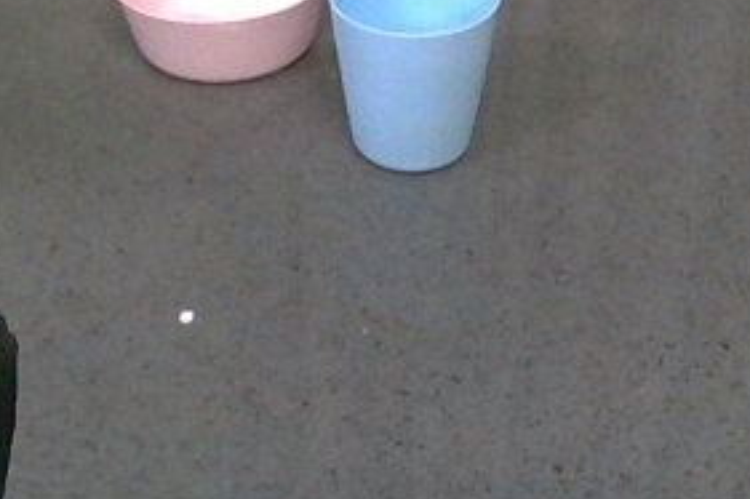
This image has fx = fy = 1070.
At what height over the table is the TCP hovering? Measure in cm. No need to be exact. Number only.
23
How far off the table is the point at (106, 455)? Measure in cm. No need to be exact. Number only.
0
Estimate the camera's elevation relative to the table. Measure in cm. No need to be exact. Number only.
30
